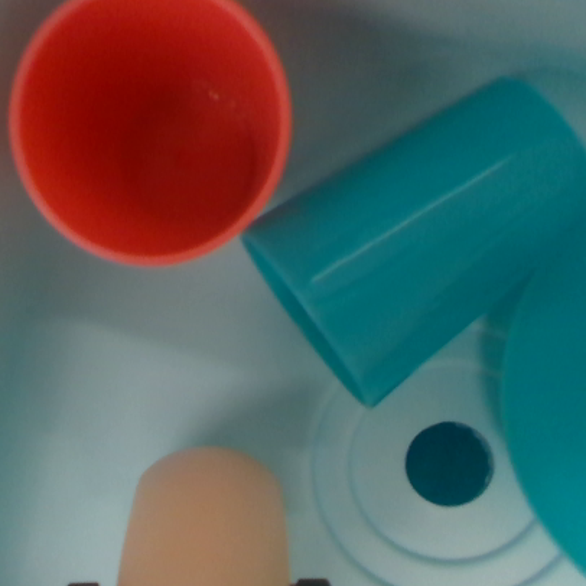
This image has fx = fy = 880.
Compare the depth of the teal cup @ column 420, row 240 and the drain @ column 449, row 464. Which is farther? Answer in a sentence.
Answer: It's the drain.
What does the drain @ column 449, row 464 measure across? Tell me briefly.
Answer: About 0.018 m.
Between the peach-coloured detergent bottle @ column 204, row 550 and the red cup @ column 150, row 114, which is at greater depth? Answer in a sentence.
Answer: The red cup sits farther back.
